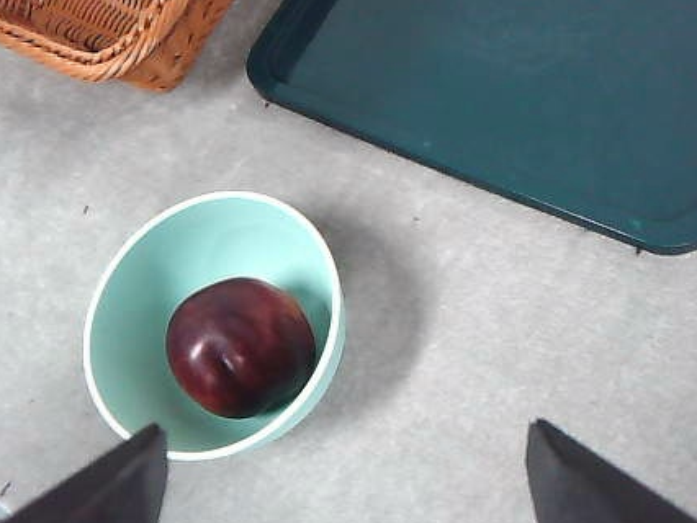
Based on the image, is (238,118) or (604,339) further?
(238,118)

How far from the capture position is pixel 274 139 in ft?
1.350

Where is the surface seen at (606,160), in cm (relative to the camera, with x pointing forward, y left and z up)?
(34.4, -12.0, 4.7)

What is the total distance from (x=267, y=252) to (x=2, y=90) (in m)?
0.254

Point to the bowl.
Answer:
(161, 371)

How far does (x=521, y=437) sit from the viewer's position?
12.30 inches

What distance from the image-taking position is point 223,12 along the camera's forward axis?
452mm

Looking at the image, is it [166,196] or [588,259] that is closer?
[588,259]

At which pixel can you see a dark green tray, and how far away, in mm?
[545, 61], 374 mm

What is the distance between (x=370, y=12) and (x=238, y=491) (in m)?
0.268

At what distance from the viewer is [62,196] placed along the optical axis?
440 mm

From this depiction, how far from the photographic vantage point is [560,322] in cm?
32.6

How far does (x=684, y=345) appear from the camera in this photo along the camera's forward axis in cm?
30.7

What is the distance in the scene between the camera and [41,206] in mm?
442

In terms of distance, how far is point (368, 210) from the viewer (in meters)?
0.377

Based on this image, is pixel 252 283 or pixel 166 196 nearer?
pixel 252 283

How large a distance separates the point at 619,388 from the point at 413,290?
0.331 ft

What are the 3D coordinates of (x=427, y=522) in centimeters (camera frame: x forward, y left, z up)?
(31.1, -3.3, -11.0)

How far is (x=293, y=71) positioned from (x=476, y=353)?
0.644 feet
